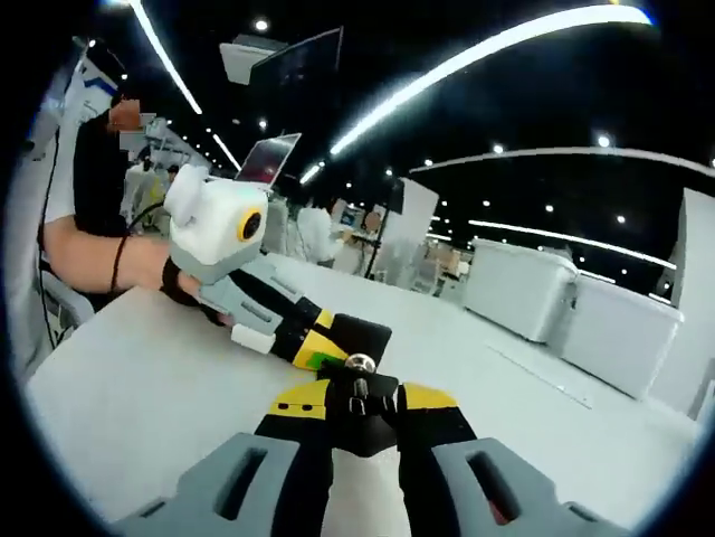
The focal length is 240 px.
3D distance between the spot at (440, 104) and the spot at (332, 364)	132 inches
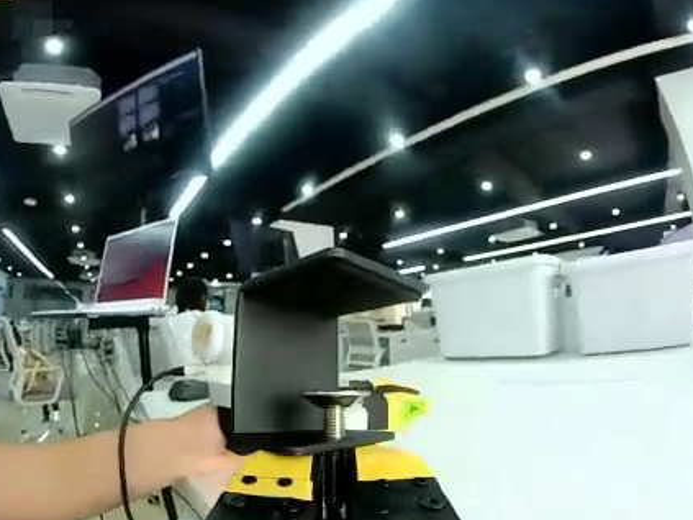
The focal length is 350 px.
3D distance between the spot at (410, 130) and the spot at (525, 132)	54 inches
